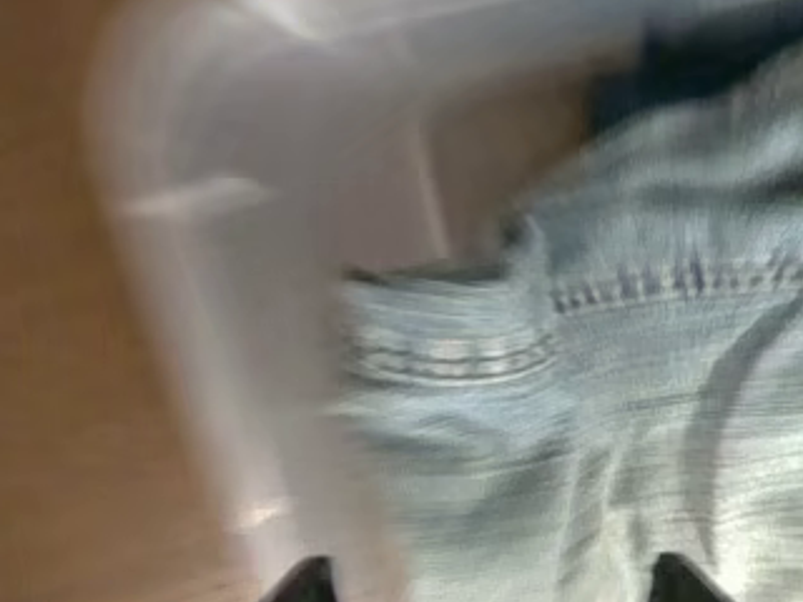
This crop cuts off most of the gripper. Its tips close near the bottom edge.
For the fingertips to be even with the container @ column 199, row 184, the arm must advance 19.2 centimeters.
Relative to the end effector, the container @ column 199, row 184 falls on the left.
